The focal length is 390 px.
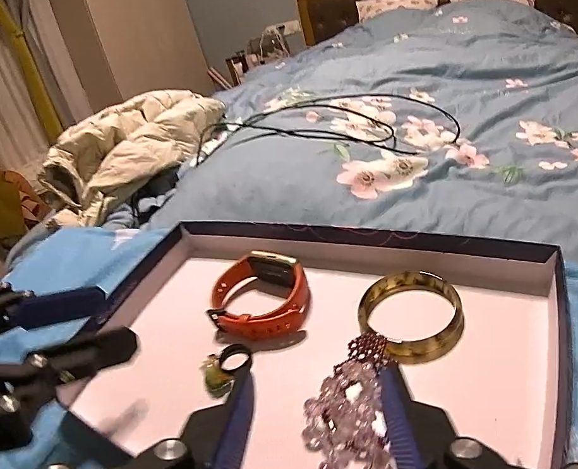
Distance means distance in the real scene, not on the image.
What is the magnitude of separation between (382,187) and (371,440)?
409 mm

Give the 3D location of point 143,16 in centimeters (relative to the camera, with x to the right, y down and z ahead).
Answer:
(-101.4, -153.3, 225.4)

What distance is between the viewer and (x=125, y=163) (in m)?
0.80

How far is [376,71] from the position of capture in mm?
906

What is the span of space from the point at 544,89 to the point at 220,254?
92.3cm

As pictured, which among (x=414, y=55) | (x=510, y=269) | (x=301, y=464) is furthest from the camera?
(x=414, y=55)

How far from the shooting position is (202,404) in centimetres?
20.7

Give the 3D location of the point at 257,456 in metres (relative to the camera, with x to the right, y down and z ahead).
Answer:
(-0.017, 0.110, 0.171)

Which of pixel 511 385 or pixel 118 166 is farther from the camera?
pixel 118 166

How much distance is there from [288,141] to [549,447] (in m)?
0.56

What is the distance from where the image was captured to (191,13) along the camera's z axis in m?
2.58

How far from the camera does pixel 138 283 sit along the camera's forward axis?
0.30 metres

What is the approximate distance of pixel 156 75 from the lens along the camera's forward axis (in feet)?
8.06

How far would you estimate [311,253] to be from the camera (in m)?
0.28

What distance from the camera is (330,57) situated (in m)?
1.54

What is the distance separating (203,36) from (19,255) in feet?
7.85

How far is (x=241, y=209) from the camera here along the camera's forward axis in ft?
1.74

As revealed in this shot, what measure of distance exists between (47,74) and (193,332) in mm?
2698

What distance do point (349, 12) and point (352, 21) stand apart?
6.2cm

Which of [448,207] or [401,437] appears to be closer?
[401,437]

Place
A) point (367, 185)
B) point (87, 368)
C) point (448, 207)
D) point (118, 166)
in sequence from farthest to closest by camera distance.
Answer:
point (118, 166) → point (367, 185) → point (448, 207) → point (87, 368)

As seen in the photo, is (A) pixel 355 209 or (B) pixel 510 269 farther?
(A) pixel 355 209

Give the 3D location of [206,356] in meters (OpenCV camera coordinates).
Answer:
(-0.054, 0.078, 0.237)
